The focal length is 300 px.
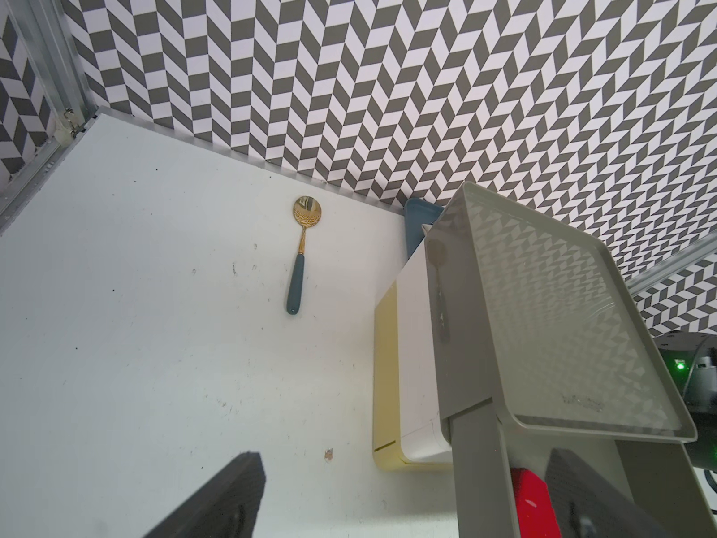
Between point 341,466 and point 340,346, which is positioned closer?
point 341,466

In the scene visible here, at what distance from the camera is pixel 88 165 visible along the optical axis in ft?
1.368

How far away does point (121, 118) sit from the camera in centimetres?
47.9

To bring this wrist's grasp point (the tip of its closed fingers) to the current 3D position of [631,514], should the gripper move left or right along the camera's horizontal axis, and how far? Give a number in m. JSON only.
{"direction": "right", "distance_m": 0.050}

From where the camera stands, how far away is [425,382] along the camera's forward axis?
0.264m

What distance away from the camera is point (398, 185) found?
55.6 cm

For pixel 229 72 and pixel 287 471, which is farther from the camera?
pixel 229 72

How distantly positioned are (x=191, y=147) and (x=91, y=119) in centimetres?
11.7

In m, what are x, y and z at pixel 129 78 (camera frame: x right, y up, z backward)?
(-0.295, 0.231, -0.446)

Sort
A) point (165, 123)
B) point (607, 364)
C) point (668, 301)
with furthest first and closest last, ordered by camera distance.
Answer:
point (668, 301) > point (165, 123) > point (607, 364)

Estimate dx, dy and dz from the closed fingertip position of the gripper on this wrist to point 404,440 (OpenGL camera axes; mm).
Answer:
(35, -99, -187)

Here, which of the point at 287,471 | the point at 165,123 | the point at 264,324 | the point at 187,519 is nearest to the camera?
the point at 187,519

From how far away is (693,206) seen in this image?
0.569 metres

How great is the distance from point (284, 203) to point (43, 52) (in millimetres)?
295

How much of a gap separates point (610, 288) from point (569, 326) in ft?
0.336

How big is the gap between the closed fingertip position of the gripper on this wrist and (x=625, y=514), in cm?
5.9

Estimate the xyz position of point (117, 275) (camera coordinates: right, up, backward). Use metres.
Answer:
(-0.257, -0.009, -0.356)

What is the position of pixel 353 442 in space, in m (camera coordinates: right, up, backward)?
(-0.004, -0.185, -0.333)

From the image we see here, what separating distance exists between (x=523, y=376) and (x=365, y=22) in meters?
0.407

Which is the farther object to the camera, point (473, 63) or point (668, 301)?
point (668, 301)

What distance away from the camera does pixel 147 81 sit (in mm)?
447

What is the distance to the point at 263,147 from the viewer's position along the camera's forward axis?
0.508 metres

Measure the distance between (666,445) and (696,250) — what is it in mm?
734

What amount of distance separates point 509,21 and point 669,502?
499 mm

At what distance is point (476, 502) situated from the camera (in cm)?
17.5

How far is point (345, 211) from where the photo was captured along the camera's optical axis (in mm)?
532

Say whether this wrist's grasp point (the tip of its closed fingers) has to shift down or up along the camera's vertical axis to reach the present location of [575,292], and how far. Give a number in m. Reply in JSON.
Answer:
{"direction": "up", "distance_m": 0.036}
